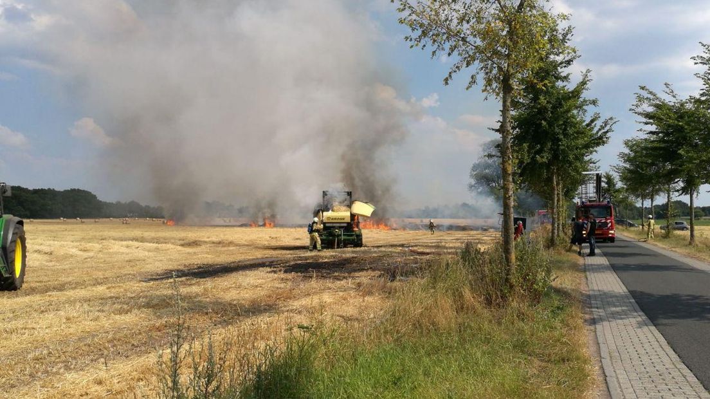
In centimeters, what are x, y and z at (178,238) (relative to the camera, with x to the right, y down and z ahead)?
(-1146, 253, 3312)

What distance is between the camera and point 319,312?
660 centimetres

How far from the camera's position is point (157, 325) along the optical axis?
7738mm

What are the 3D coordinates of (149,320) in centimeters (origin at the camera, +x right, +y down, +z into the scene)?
(-328, 193, 813)

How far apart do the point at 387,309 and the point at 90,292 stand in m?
7.43

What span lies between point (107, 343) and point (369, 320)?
348 centimetres

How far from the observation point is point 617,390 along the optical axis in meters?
5.05

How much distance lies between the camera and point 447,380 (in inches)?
188

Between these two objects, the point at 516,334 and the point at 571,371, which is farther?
the point at 516,334

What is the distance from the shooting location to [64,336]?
7176 millimetres

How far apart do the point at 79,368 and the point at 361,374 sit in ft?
10.9

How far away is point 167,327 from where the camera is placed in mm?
7590

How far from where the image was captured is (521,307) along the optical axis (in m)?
7.79

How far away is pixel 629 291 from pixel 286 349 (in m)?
9.73

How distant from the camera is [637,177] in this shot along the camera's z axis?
27.2 m

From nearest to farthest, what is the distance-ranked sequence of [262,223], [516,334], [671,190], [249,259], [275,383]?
[275,383]
[516,334]
[249,259]
[671,190]
[262,223]

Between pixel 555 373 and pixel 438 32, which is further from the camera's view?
pixel 438 32

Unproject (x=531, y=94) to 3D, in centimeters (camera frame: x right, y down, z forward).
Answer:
(680, -405, 1964)

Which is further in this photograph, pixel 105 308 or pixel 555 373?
pixel 105 308

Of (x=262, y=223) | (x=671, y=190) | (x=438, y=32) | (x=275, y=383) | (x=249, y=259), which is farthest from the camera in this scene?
(x=262, y=223)

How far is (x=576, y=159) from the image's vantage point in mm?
20594

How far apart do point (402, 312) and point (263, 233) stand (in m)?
35.5

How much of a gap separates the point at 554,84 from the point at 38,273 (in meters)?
18.7
